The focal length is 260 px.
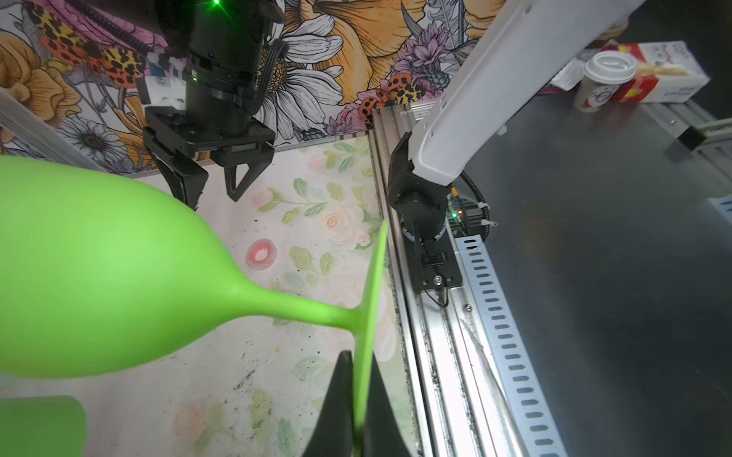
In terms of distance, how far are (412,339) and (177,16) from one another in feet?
1.299

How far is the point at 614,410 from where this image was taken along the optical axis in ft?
0.913

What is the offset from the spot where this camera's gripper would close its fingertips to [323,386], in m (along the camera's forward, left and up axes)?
(0.234, 0.042, -0.148)

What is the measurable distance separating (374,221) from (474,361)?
9.28 inches

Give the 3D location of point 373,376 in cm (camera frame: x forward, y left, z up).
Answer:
(7.5, -0.5, -4.3)

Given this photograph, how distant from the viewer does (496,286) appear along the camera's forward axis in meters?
0.362

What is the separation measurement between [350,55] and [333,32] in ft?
0.168

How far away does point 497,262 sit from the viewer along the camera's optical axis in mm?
379

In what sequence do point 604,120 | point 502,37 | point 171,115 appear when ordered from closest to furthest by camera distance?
point 502,37, point 171,115, point 604,120

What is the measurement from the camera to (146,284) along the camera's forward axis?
3.24 inches

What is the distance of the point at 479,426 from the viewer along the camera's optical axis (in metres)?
0.288

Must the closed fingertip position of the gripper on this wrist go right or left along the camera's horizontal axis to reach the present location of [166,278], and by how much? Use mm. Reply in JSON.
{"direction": "left", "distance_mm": 62}

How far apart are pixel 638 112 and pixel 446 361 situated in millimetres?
571

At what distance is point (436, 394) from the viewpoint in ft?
1.019

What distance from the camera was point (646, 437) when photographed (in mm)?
265

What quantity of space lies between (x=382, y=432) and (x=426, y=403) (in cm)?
30.4

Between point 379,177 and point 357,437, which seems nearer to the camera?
point 357,437

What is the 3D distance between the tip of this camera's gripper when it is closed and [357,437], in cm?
3.2

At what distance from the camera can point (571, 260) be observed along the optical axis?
0.365 m

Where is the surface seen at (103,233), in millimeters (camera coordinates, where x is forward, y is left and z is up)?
(81, 79, -4)

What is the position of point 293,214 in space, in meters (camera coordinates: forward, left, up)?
(0.479, 0.118, 0.010)

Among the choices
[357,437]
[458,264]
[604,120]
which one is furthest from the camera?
[604,120]

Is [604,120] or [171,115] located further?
[604,120]

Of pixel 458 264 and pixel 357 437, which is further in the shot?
pixel 458 264

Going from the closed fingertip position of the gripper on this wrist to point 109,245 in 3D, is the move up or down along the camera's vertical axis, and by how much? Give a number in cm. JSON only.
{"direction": "up", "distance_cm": 4.4}

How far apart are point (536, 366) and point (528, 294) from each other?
84 millimetres

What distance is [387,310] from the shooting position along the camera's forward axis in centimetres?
36.6
